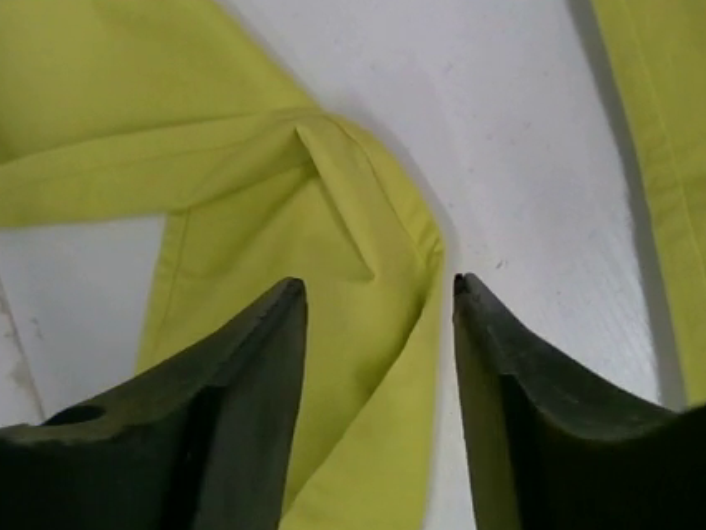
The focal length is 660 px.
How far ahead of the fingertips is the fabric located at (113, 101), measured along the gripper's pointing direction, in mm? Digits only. 195
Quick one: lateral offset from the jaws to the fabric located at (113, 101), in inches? left 6.0
